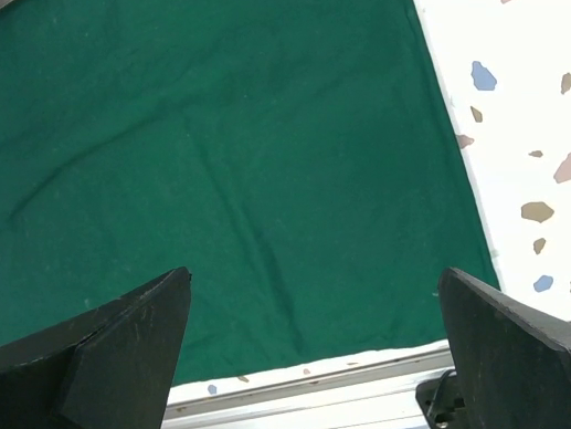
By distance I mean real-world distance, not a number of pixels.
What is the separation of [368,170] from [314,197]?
47 millimetres

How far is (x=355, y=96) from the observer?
0.29 m

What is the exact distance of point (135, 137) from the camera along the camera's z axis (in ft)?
1.18

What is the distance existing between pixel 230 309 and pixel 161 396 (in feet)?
0.91

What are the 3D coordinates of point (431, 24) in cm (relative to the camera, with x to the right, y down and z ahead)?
(9.0, -11.7, 26.4)

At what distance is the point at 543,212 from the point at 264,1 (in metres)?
0.23

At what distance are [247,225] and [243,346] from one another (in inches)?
5.01

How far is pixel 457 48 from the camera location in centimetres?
26.4

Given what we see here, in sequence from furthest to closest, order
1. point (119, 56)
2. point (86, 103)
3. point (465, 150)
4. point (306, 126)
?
point (86, 103) → point (119, 56) → point (306, 126) → point (465, 150)

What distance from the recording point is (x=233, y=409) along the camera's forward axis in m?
0.45

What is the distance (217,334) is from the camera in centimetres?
41.4

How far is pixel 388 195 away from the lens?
0.31 m

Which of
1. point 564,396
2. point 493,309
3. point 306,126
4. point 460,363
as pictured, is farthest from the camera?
point 306,126

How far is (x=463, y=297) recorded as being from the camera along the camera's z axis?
0.398 ft

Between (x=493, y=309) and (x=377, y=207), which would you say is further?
(x=377, y=207)

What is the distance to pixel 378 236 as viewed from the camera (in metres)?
0.33

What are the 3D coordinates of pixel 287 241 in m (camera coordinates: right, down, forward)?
(0.002, 0.022, 0.353)

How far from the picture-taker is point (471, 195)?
0.29 meters

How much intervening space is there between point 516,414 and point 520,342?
0.02 meters

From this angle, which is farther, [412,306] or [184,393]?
[184,393]

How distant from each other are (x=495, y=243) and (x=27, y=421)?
0.30m

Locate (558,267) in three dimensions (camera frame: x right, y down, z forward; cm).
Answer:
(19.5, 3.7, 29.4)

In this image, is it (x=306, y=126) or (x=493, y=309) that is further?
(x=306, y=126)
